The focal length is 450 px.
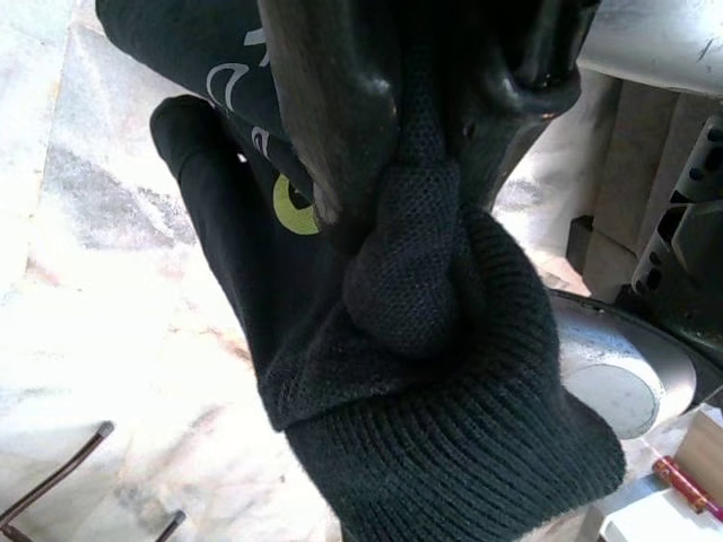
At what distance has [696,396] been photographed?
0.291 m

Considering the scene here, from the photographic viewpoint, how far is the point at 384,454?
5.7 centimetres

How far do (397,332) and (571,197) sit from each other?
1.069 meters

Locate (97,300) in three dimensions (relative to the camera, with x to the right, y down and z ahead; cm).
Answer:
(-47.0, 4.0, 79.8)

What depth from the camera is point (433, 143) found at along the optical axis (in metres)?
0.058

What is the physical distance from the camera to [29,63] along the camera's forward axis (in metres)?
0.588

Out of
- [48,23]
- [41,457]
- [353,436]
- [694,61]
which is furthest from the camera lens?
[41,457]

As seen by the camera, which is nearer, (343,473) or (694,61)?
(343,473)

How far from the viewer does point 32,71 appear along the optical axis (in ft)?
1.943

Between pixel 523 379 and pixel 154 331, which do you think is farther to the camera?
pixel 154 331

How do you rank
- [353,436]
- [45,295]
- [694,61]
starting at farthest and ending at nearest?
[45,295] → [694,61] → [353,436]

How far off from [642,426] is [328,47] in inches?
12.55

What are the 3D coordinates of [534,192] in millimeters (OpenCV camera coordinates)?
(371, -184, 966)

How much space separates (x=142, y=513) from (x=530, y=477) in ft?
4.404

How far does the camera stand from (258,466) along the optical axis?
120.4 centimetres

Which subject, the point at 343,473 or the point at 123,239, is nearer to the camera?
the point at 343,473

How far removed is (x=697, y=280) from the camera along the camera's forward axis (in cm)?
26.4

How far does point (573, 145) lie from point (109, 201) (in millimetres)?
883

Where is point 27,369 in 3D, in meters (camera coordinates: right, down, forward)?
(-0.610, 0.167, 0.818)

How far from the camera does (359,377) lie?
0.200ft

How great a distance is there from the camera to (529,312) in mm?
60

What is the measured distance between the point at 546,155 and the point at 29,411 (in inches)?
44.98
